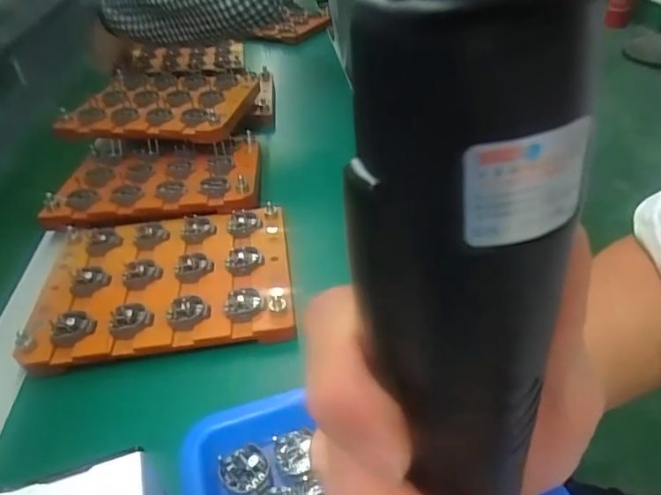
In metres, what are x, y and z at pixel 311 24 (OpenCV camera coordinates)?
(-0.037, -0.436, 0.975)

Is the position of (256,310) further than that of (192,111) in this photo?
No

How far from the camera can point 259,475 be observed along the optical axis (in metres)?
0.263

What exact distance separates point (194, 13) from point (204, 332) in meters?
0.420

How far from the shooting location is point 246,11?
57.2cm

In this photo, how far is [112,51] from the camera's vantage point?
0.747 metres

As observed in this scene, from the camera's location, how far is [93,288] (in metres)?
0.387

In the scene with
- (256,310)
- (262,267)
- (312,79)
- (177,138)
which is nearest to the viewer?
(256,310)

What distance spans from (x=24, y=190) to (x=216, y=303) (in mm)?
1159

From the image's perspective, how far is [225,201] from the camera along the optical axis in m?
0.446

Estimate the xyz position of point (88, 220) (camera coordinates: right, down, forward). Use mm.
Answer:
(-215, -24, 443)

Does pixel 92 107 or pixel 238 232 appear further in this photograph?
pixel 92 107

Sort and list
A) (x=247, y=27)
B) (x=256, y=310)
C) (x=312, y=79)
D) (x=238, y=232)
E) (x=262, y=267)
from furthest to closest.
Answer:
(x=312, y=79) > (x=247, y=27) > (x=238, y=232) > (x=262, y=267) > (x=256, y=310)

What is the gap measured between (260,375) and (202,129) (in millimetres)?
277

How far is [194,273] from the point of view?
1.271ft

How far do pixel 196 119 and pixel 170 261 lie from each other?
187 millimetres

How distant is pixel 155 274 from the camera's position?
39.4cm

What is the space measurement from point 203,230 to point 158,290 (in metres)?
0.076

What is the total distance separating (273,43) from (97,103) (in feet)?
1.532

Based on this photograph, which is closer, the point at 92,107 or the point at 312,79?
the point at 92,107

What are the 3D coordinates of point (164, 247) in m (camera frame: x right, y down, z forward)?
(-0.141, 0.000, 0.425)

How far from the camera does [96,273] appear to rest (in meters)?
0.396

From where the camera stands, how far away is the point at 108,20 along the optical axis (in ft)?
2.178
